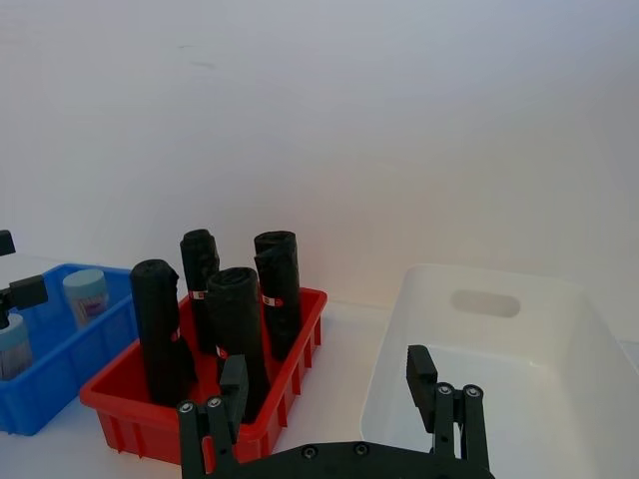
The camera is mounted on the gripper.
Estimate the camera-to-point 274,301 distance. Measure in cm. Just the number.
45.3
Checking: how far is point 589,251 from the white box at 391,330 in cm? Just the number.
30.3
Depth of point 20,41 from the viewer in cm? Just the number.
61.0
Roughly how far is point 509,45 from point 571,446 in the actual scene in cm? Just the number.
42.0
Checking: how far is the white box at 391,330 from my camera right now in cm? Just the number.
38.2
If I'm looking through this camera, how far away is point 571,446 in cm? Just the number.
36.4
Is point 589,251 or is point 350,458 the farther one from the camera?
point 589,251
